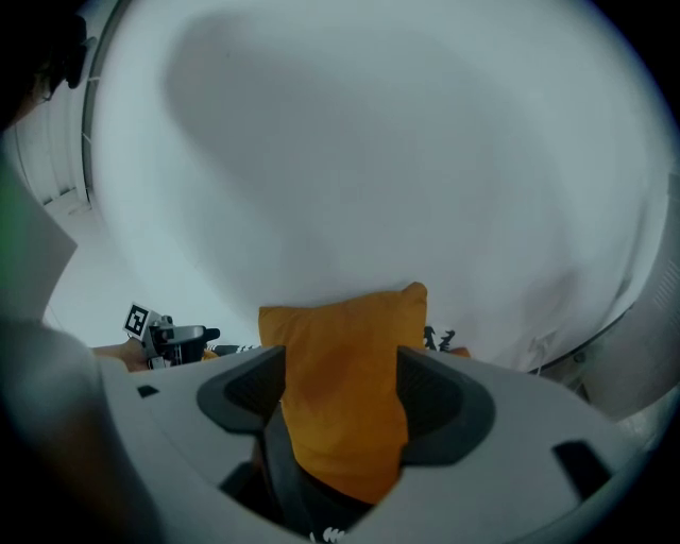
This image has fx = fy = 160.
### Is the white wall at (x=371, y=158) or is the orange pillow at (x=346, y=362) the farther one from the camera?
the orange pillow

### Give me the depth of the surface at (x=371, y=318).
approx. 22.0 cm

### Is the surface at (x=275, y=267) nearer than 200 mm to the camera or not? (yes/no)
no

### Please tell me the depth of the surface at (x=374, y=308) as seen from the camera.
approx. 22.5 cm

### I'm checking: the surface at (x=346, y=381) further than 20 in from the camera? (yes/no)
no

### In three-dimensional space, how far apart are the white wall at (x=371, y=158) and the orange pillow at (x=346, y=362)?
approx. 27.6 cm

